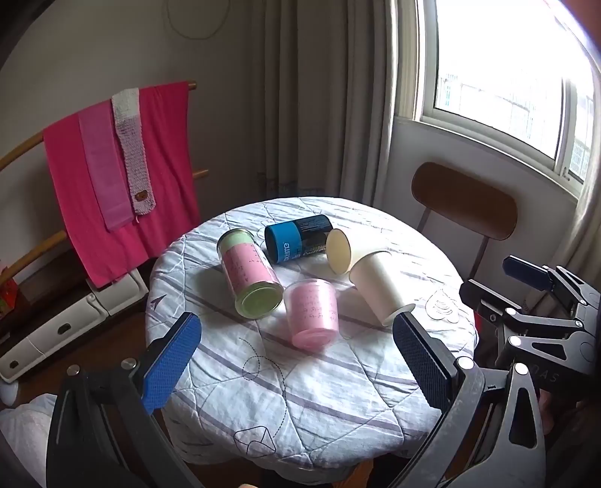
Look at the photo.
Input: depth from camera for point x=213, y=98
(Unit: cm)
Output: Close to 109.4 cm.
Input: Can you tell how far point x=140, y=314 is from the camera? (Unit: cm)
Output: Its depth is about 106.5 cm.
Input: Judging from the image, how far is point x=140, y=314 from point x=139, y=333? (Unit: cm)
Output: roughly 13.2 cm
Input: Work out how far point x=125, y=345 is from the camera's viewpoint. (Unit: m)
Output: Somewhere near 0.898 m.
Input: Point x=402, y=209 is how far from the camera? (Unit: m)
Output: About 0.932 m.
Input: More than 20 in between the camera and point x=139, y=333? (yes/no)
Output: Yes
